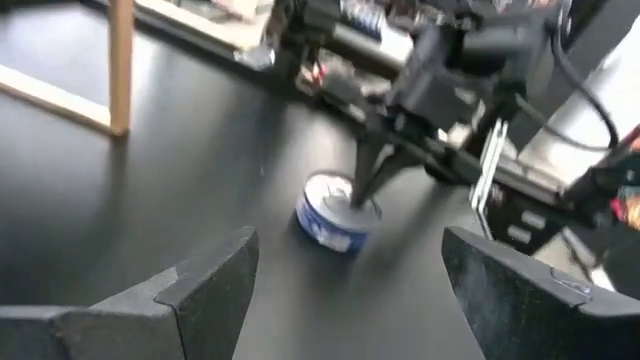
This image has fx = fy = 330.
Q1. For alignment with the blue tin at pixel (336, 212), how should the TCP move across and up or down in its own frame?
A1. It's 0.2 centimeters right and 7.6 centimeters down in the gripper's frame.

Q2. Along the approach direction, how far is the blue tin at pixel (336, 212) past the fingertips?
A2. That'd be 18.4 centimeters.

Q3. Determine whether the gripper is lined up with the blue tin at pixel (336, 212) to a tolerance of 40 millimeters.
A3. no

